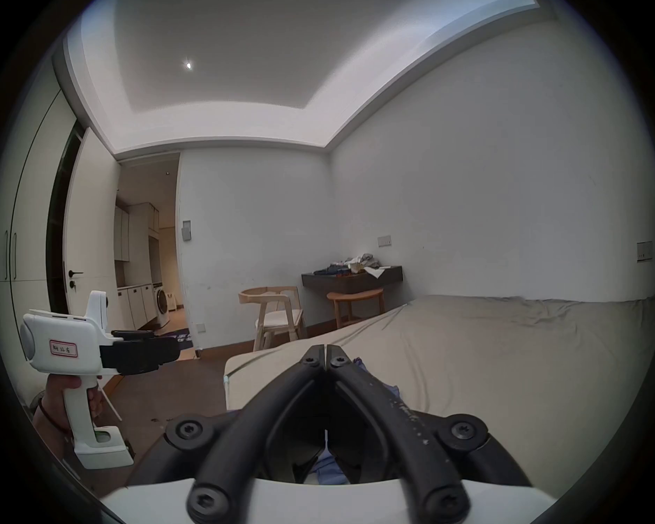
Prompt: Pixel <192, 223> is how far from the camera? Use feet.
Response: Roughly 6 feet.

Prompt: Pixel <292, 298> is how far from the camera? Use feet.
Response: Roughly 6 feet.

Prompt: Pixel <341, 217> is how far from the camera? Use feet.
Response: Roughly 8 feet.

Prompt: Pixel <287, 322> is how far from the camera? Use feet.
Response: Roughly 5 feet.

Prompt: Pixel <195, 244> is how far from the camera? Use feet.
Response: Roughly 6 feet.

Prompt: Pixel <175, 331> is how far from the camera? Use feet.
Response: Roughly 9 feet.

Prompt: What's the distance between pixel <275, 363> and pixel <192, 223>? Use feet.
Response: Roughly 6 feet.

